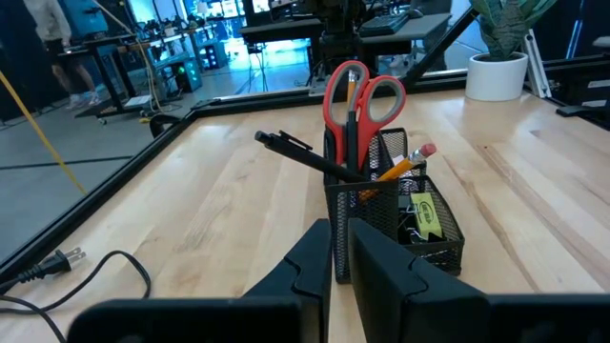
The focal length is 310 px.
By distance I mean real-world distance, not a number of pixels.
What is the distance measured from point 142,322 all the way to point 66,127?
16.923 feet

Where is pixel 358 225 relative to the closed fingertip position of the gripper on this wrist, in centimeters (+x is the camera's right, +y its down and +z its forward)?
(0.6, -0.3, -1.2)

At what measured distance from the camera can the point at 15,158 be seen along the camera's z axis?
320.7 centimetres

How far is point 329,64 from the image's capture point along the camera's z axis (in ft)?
2.275

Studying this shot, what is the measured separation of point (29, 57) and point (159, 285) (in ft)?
16.870

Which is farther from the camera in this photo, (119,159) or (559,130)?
(119,159)

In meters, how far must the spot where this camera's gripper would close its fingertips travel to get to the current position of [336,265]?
0.155

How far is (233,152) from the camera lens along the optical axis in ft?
1.776

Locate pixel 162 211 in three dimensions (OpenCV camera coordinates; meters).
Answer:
(-0.191, 0.048, 0.404)

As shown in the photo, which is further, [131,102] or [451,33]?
[131,102]

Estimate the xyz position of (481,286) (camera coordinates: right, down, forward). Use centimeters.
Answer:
(13.9, 8.8, 24.4)

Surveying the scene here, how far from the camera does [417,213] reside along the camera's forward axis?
291mm

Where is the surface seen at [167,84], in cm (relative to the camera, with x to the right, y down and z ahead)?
(-192.1, -124.8, 420.4)

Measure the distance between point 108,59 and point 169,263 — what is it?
4.715 m

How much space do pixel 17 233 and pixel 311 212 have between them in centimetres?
244.6

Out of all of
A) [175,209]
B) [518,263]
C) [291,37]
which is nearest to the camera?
[518,263]

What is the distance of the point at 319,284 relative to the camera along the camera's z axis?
0.063 metres

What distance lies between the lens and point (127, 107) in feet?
13.006

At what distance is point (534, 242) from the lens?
274 mm

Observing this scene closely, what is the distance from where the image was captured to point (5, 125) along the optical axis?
428.4 centimetres

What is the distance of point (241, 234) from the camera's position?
0.342 metres

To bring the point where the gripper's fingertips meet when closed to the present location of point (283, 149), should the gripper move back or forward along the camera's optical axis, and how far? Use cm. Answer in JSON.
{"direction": "forward", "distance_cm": 8.4}

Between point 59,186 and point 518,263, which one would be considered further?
point 59,186

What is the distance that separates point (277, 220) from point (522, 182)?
28.6cm

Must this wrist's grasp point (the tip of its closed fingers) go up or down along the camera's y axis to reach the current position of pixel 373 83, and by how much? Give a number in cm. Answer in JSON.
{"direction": "up", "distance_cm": 10.2}

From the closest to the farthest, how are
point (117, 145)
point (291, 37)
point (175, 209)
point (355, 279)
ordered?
point (355, 279) < point (175, 209) < point (291, 37) < point (117, 145)

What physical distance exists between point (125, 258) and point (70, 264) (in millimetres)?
63
